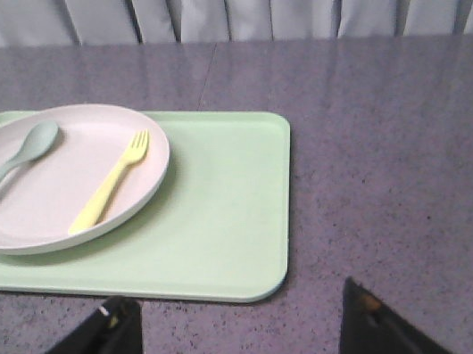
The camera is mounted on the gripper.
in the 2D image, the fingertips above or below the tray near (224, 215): below
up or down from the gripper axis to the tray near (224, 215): down
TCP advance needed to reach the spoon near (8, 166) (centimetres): 34.7
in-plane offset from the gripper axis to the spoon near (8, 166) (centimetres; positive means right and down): -23.6, 5.5
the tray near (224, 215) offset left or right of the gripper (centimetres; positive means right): -1.0
